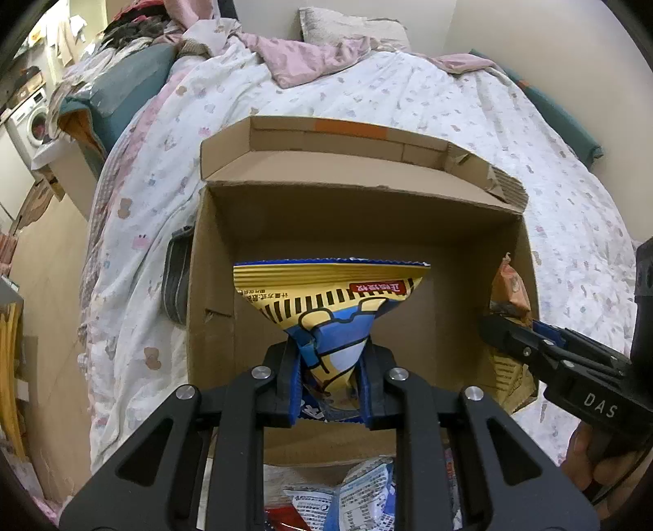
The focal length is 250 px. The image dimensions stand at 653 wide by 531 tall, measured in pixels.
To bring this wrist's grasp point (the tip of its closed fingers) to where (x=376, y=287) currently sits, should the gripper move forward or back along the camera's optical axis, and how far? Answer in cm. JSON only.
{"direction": "back", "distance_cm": 3.8}

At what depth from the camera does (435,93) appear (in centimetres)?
57.1

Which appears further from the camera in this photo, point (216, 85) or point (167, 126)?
point (216, 85)

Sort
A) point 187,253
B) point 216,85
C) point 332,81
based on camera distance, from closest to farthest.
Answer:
point 187,253, point 216,85, point 332,81

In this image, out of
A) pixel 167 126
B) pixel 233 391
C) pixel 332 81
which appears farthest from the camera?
pixel 332 81

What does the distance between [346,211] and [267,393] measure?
0.503ft

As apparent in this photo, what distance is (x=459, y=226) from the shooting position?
22.0 cm

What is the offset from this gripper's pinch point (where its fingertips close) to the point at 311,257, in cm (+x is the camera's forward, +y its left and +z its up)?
(12.2, 1.6, 4.0)

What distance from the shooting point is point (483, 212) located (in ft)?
0.623

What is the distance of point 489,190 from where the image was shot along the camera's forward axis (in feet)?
0.776

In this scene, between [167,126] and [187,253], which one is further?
[167,126]

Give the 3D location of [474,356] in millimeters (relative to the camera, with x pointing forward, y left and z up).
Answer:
(237, -167, -108)

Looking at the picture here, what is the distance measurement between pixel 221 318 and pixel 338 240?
0.136 metres

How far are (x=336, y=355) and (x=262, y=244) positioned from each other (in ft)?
0.625

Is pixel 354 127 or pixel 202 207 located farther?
pixel 354 127

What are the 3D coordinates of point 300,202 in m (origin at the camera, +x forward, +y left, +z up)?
(0.181, 0.020, 0.044)

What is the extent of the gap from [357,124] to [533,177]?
0.495 meters

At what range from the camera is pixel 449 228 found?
0.227 meters

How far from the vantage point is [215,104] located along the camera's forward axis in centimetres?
36.7

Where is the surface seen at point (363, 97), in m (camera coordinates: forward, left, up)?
(0.491, -0.081, 0.384)

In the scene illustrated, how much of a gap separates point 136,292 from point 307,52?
77.5 cm

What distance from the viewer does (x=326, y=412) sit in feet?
0.297

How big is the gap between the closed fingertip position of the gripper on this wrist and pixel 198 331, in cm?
8.2

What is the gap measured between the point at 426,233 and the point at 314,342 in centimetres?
19.8

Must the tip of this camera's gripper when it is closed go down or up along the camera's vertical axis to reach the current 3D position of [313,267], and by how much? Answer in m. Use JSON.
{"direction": "up", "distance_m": 0.033}

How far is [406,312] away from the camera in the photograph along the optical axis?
9.75 inches

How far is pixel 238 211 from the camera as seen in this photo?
0.186 meters
